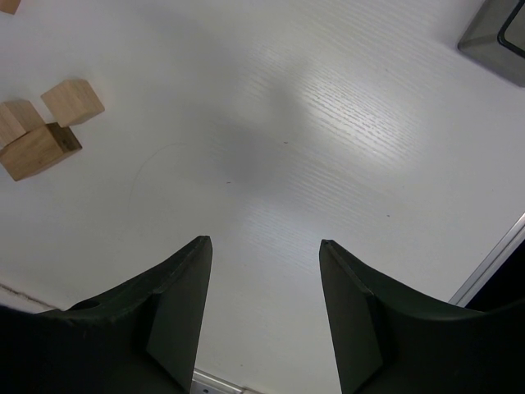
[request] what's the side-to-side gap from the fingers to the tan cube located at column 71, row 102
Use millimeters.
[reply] 161 mm left
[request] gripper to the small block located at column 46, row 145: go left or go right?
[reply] Left
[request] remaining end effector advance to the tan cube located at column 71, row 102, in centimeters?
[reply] 15.9 cm
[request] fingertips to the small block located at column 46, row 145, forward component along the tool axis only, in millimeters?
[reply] 143 mm
